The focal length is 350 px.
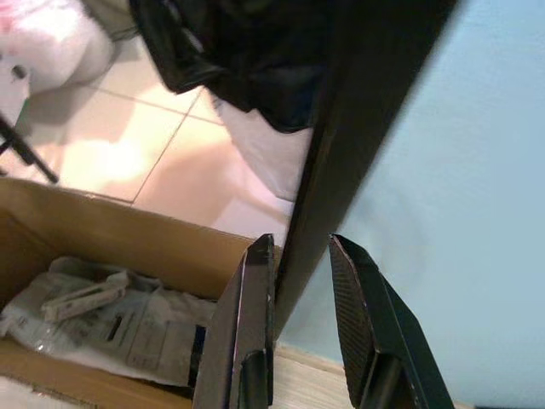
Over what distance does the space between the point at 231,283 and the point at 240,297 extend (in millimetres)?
11

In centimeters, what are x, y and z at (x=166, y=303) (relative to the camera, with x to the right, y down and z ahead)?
(-20.8, 19.8, 67.5)

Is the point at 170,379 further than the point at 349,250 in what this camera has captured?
Yes

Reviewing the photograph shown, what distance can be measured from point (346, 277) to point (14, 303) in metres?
0.647

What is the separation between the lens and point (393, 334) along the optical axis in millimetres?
71

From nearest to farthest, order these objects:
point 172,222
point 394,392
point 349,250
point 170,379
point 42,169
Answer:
point 394,392 → point 349,250 → point 172,222 → point 170,379 → point 42,169

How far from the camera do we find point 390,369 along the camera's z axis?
2.67 inches

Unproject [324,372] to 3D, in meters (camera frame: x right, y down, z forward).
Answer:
(0.102, 0.347, 0.708)

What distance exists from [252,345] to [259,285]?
17mm

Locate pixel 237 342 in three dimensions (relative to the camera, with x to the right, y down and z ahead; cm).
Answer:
(-0.7, 2.8, 6.9)

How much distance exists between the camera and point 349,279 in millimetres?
89

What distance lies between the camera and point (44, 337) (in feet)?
1.740

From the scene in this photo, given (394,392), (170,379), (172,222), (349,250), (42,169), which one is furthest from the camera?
(42,169)

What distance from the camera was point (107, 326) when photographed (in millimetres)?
611

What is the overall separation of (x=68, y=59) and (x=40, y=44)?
6.5 centimetres

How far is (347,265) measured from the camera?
91 mm

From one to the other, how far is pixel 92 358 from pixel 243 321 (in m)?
0.604

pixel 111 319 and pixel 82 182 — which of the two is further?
pixel 82 182

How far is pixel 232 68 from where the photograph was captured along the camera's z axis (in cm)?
46.6

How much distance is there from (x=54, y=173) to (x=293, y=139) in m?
0.705

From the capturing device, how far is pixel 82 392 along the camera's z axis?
0.402 metres

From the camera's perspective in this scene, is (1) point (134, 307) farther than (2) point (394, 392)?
Yes

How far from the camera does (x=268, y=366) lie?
2.68 inches
